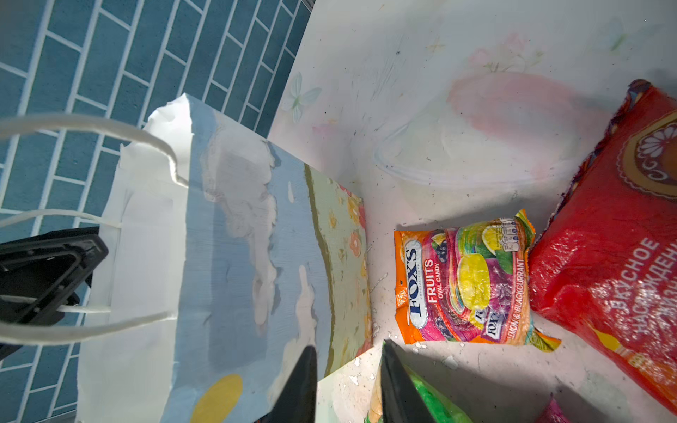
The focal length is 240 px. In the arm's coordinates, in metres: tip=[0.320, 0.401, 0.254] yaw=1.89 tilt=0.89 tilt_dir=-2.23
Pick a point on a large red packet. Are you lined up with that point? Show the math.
Large red packet: at (603, 259)
Spot straight below the gripper: (448, 310)
Error right in the picture ≈ 0.117 m
Error up in the picture ≈ 0.044 m
Picture right, in the arm's axes = (cos(yaw), sin(yaw)) = (cos(1.89), sin(1.89)) = (-0.314, 0.949)
Picture up, in the arm's axes = (-sin(yaw), cos(yaw)) = (-0.949, -0.314)
Move = error right × picture right + error up × picture up = 0.117 × (-0.314, 0.949) + 0.044 × (-0.949, -0.314) = (-0.078, 0.097) m
Target = tip + move = (0.320, 0.401) + (-0.078, 0.097) = (0.242, 0.498) m
Distance to move = √((-0.078)² + 0.097²) = 0.124 m
Lined up (within 0.02 m)? 0.124 ≥ 0.02, so no
